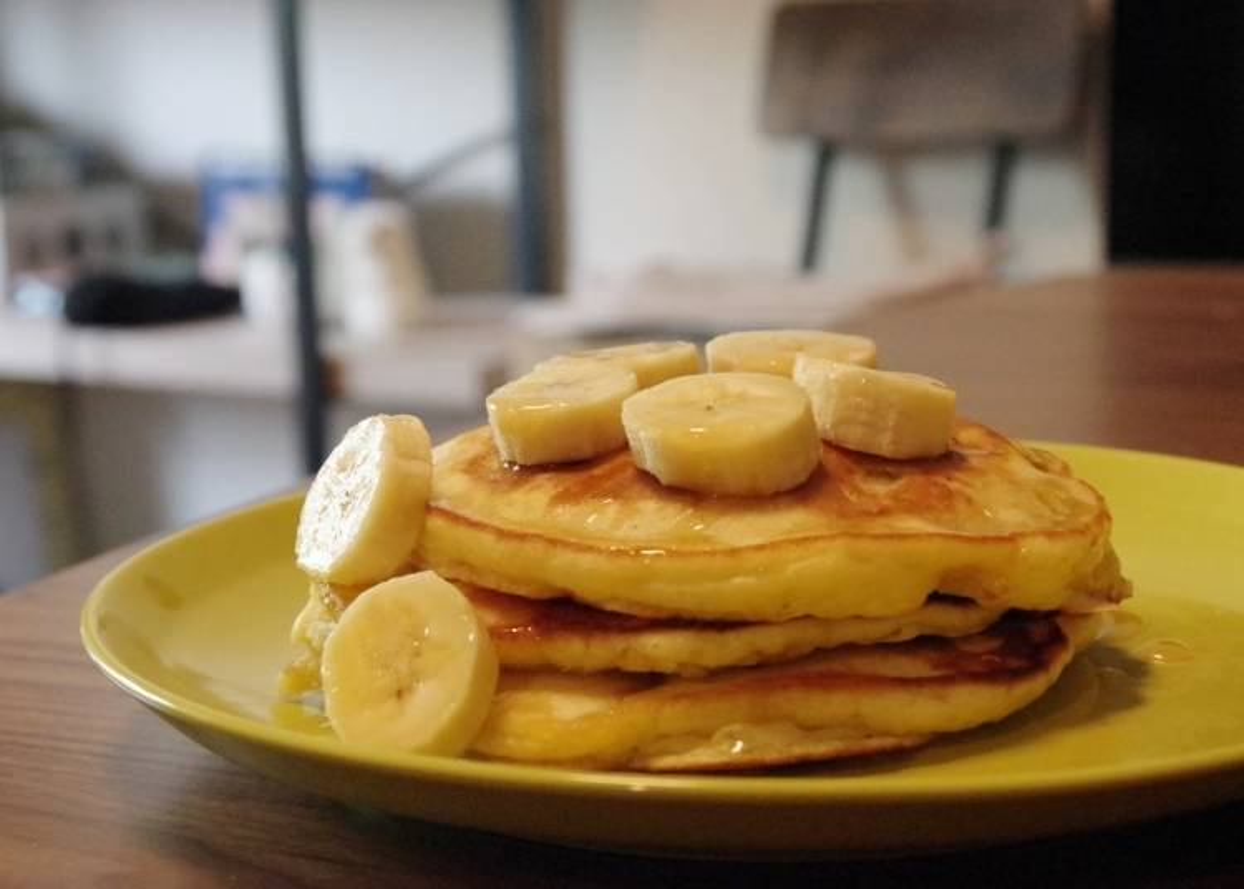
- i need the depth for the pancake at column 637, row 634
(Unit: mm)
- 368 mm.
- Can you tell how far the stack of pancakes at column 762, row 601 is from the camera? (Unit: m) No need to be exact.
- 0.36 m.
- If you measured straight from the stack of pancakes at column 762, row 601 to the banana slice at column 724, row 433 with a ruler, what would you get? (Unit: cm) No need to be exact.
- 3 cm.
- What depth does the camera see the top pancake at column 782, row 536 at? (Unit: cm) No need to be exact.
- 36 cm.
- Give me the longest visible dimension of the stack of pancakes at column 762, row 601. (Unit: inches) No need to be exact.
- 5 in.
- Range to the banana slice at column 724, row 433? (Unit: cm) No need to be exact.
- 37 cm.
